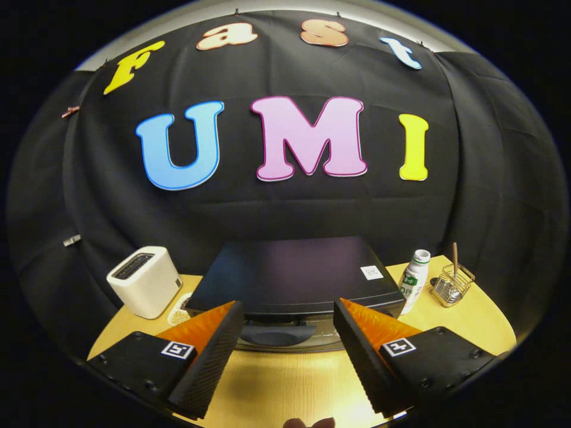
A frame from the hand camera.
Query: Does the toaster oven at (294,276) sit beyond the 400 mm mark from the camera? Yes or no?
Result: no
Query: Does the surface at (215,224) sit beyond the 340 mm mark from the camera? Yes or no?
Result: yes
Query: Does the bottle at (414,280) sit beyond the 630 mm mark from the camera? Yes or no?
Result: no
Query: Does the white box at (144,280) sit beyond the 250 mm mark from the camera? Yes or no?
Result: yes
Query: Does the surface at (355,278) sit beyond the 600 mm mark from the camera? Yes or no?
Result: no
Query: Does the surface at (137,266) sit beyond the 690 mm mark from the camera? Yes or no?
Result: no
